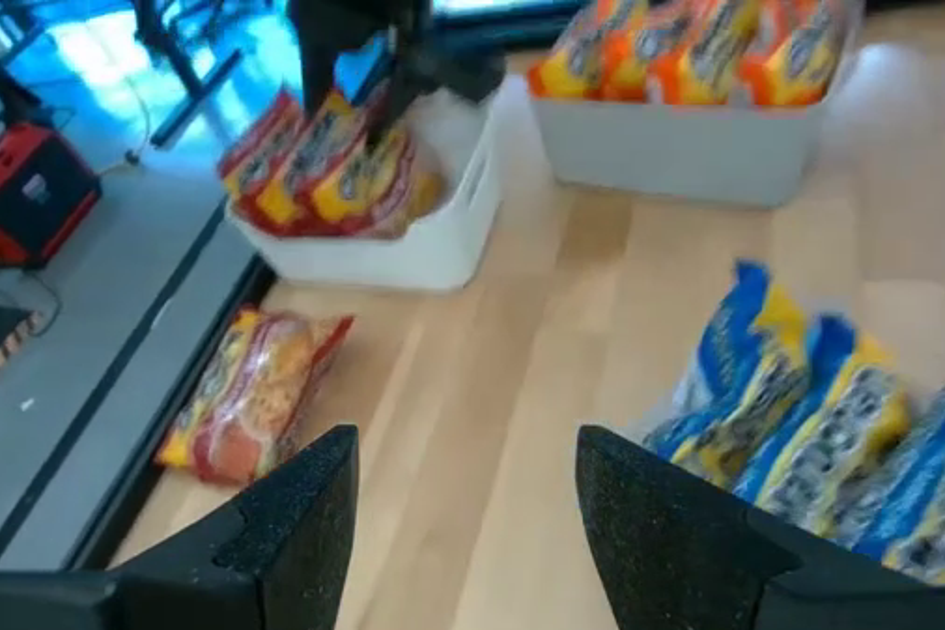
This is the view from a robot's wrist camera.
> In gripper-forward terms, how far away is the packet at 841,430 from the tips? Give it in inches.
approximately 4.3 inches
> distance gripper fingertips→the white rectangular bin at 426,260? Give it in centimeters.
approximately 33.7 centimeters
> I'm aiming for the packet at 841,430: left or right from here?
right
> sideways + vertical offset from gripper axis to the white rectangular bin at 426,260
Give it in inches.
0.1 inches to the right, 1.5 inches down
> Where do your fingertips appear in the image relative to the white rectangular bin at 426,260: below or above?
below
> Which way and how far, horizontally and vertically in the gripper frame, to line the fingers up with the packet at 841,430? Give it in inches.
6.1 inches to the right, 2.2 inches down
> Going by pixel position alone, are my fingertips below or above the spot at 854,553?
above
